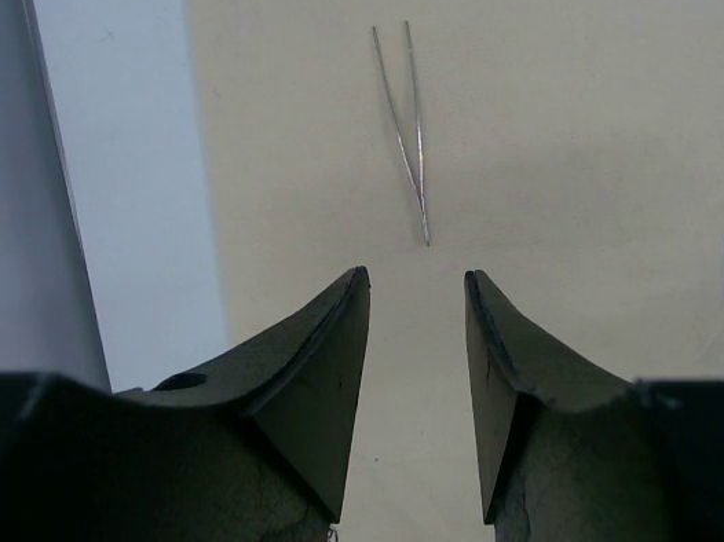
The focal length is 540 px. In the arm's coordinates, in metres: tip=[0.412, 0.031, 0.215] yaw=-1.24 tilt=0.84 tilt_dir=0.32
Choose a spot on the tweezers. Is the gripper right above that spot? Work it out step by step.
Tweezers: pixel (416, 183)
Spot straight below the gripper: (429, 231)
Gap right in the image: about -0.008 m
Gap up in the image: about 0.029 m
Image right, in the arm's axes = (cos(yaw), sin(yaw)) = (cos(-1.24), sin(-1.24)) = (0.325, -0.946)
Image up, in the arm's axes = (-sin(yaw), cos(yaw)) = (0.946, 0.325)
Move = gap right * image right + gap up * image up = -0.008 * (0.325, -0.946) + 0.029 * (0.946, 0.325) = (0.025, 0.017) m
Target = tip + move = (0.412, 0.031) + (0.025, 0.017) = (0.437, 0.048) m
Length of the move = sqrt(0.025^2 + 0.017^2) = 0.030 m
Lined up (within 0.02 m)? 0.030 >= 0.02, so no
